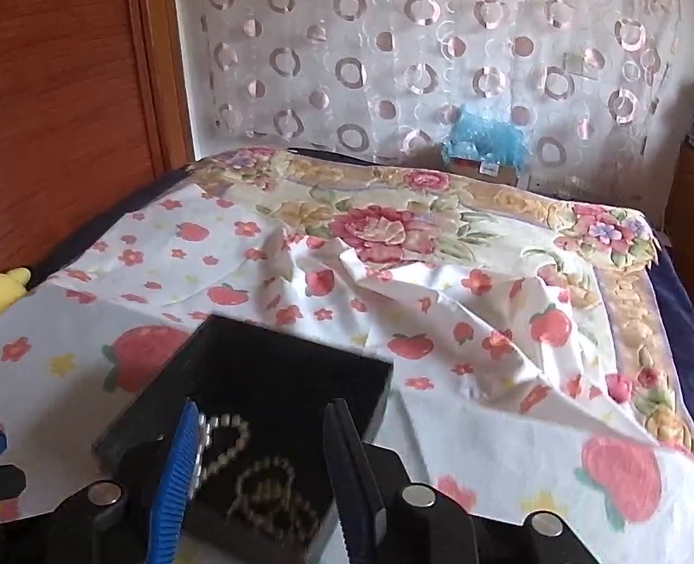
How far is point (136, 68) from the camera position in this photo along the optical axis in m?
1.052

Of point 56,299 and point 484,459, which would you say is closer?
point 484,459

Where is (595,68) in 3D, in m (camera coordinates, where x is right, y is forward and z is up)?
(1.121, 1.501, 0.907)

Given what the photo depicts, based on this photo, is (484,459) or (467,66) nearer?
(484,459)

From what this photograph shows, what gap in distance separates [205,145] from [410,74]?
1.170 metres

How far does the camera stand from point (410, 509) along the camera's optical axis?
0.247 ft

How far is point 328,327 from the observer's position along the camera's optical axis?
2.523 ft

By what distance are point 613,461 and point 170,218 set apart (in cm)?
99.6

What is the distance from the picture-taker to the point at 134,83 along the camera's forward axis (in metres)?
1.063

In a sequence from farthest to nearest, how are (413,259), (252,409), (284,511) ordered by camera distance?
(413,259) → (252,409) → (284,511)

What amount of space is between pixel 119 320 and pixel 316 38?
184.2 centimetres

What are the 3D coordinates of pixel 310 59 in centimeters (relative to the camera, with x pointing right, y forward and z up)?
(-13.1, 185.6, 104.5)

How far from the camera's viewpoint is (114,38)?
0.936 meters

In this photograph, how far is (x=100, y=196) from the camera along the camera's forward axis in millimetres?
1036

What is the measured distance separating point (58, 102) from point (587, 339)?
127.5 cm

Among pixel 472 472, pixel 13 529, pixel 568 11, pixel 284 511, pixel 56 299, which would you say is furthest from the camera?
pixel 568 11

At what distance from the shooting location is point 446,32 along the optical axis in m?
1.649

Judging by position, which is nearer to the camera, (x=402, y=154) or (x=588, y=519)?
(x=588, y=519)

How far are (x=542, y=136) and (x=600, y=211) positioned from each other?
29.88 inches

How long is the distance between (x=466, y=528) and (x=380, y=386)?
0.176 meters

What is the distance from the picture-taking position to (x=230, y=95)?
2041mm

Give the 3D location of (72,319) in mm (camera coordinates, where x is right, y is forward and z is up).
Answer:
(-260, 356, -34)

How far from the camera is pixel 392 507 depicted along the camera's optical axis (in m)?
0.078
